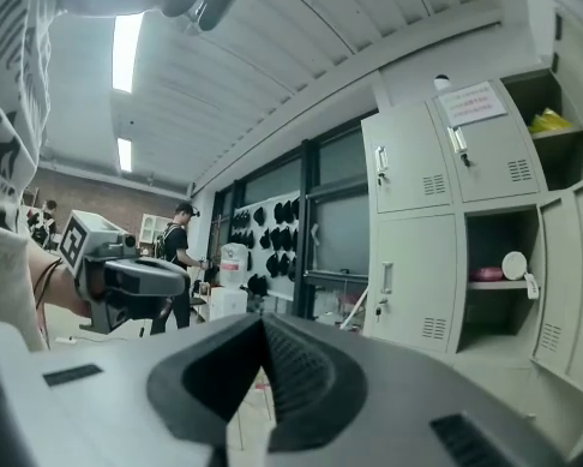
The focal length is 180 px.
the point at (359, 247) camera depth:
5 ft.
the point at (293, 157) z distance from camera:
7 ft.
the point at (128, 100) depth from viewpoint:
4 ft.
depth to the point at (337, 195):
6 ft.
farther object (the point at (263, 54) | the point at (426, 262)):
The point at (263, 54).
